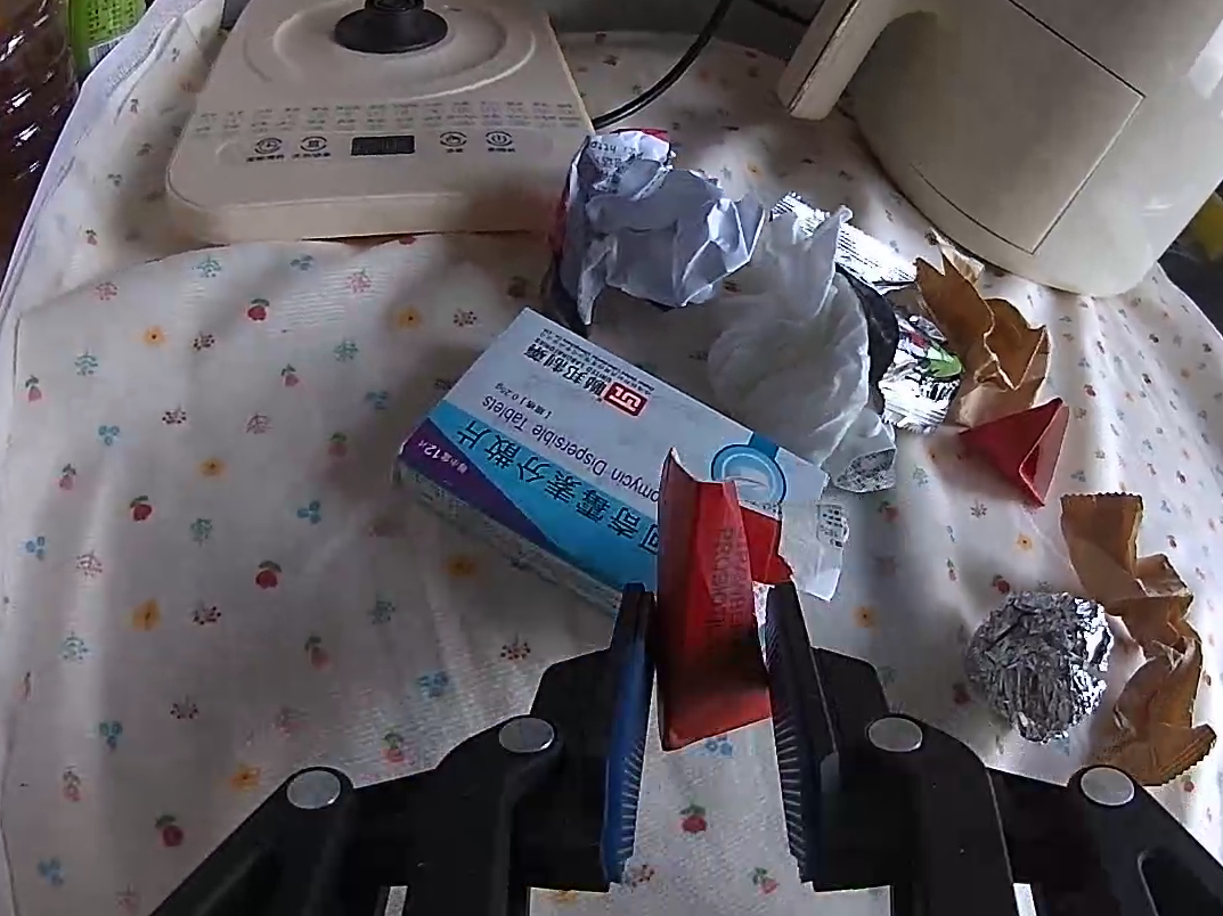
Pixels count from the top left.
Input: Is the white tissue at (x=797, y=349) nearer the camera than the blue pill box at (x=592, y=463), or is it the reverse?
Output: The blue pill box
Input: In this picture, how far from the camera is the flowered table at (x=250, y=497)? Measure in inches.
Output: 6.4 inches
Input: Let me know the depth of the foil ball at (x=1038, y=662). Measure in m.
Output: 0.180 metres
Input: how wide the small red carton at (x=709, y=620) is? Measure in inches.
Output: 0.6 inches
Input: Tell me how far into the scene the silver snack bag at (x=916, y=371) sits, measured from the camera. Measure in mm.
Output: 222 millimetres
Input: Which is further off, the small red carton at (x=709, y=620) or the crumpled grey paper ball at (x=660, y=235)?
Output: The crumpled grey paper ball
